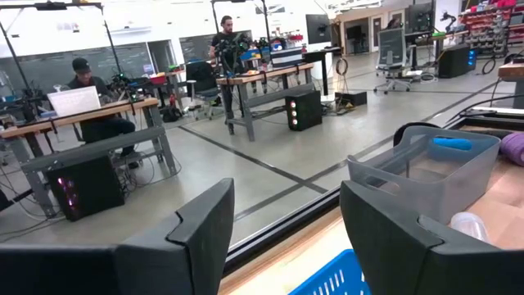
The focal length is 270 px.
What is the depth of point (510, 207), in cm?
35.8
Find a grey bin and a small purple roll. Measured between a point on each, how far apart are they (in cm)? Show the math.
Grey bin: pixel (428, 174), depth ≈ 46.7 cm
Small purple roll: pixel (512, 146), depth ≈ 45.7 cm
Gap across the image ≈ 14.9 cm
Depth gap = 46.7 - 45.7 = 1.0 cm
Total distance = √(gap across the image² + depth gap²) = √(14.9² + 1.0²) = 14.9 cm
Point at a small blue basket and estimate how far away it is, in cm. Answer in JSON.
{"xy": [337, 279], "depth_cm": 24.1}
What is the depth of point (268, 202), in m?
2.045
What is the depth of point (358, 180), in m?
0.384
